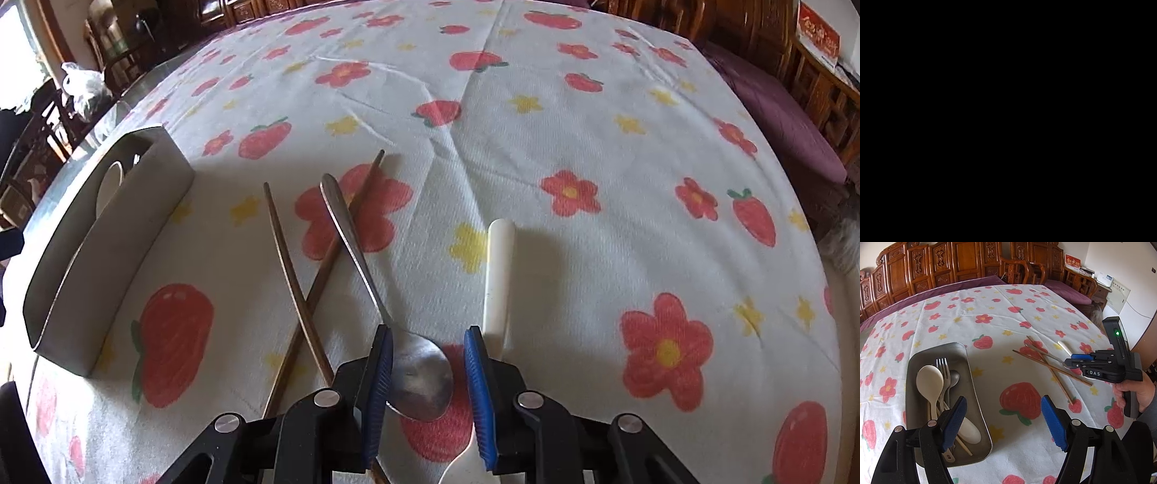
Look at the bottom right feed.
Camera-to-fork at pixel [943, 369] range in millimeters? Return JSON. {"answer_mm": 212}
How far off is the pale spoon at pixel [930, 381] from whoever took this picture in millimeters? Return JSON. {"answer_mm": 195}
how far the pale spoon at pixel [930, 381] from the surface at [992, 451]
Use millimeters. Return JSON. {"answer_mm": 161}
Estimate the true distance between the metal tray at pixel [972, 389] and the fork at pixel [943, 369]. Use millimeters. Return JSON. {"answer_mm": 67}
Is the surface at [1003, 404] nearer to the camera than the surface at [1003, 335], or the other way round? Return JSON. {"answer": "surface at [1003, 404]"}
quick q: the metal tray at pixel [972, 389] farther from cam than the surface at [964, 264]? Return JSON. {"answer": false}
